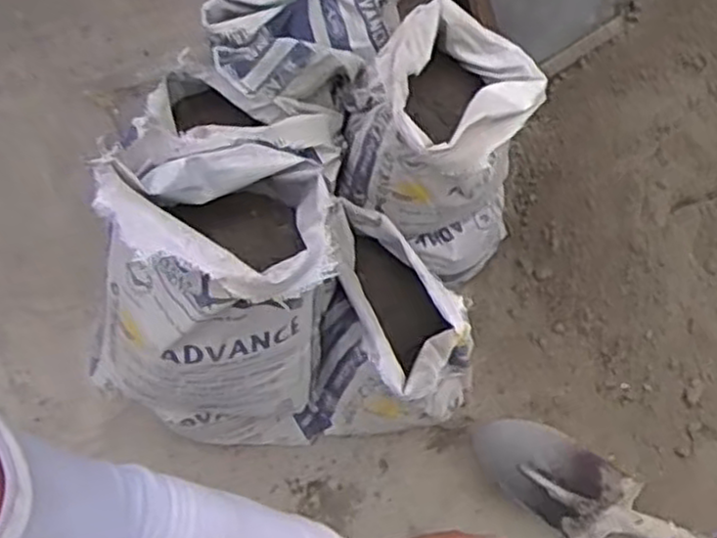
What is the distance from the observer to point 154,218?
35.47 inches

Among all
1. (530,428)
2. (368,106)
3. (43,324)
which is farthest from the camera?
(43,324)

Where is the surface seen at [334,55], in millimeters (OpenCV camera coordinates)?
(-37, -323, 1153)

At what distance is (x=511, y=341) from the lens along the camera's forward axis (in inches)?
63.71

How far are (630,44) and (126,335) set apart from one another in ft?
4.631

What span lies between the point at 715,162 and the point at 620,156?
24.9 centimetres

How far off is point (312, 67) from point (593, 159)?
2.594 ft

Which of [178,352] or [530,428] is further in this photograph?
[530,428]

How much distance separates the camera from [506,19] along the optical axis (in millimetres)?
1749

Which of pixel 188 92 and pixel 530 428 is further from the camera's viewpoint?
pixel 530 428

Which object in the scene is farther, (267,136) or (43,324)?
(43,324)

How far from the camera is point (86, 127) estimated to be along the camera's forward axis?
182.6 centimetres

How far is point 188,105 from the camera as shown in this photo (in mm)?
1323

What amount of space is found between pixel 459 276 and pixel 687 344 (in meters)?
0.484

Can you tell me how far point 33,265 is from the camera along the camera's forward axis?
5.419 ft

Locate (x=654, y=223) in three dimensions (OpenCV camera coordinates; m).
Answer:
(0.634, -0.097, 1.632)

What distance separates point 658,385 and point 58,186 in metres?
1.406

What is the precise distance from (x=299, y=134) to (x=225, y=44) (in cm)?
18.9

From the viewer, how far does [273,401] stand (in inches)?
49.88

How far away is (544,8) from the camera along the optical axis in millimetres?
1751

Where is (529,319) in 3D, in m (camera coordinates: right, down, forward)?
(0.372, 0.109, 1.658)

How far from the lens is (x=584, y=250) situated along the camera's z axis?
165.3 centimetres

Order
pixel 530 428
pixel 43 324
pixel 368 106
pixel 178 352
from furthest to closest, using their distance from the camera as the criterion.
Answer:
pixel 43 324 > pixel 530 428 > pixel 368 106 > pixel 178 352
